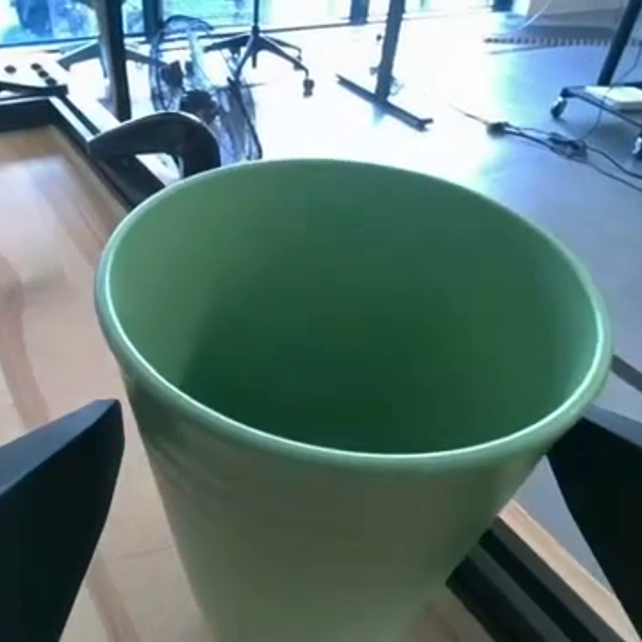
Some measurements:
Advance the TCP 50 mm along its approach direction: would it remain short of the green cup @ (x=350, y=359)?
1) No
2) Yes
1
